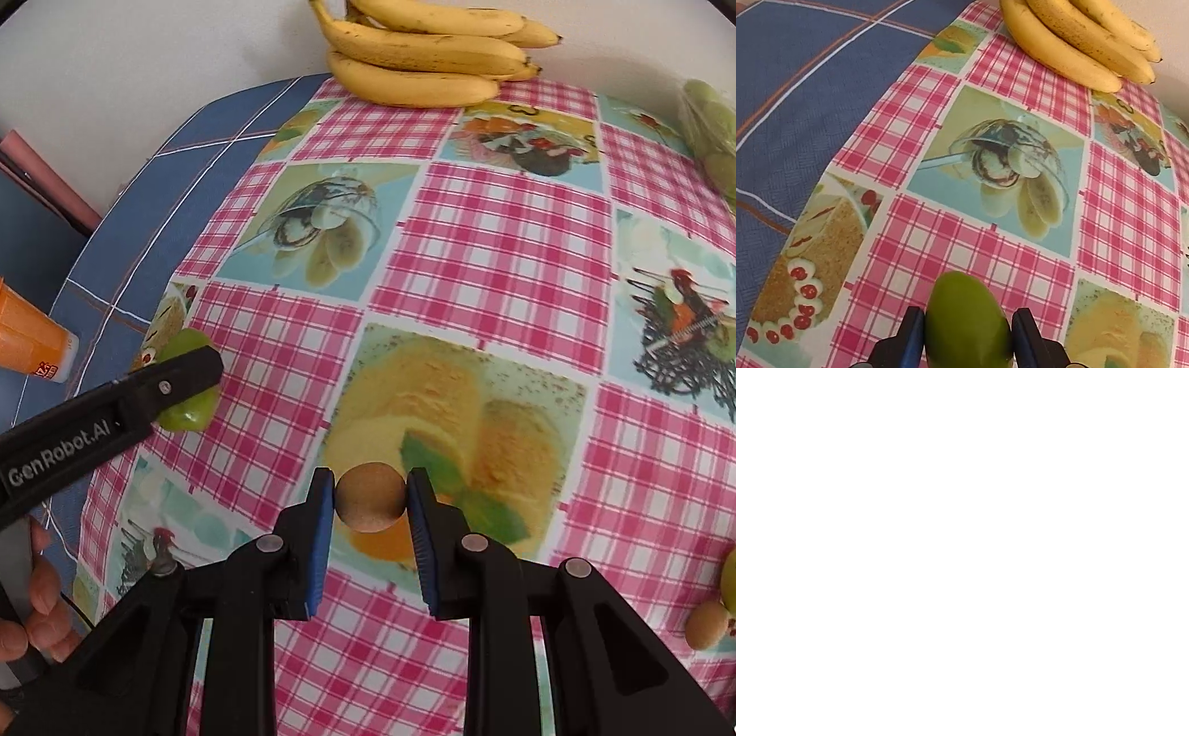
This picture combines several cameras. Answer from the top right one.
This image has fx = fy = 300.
Prompt: What depth would a depth sensor at the camera report for the pink checked tablecloth at column 1008, row 235? Tell me briefly.
Response: Maybe 183 millimeters.

Prompt: From the camera's point of view, is the green mango at column 968, row 338 more than 40 millimeters away? Return a boolean.
Response: True

Prompt: Estimate the camera's range to the blue cloth at column 744, row 115. Tell me briefly.
Response: About 183 millimeters from the camera.

Prompt: Depth reading at pixel column 1136, row 316? Tell me briefly.
Response: Its depth is about 176 millimeters.

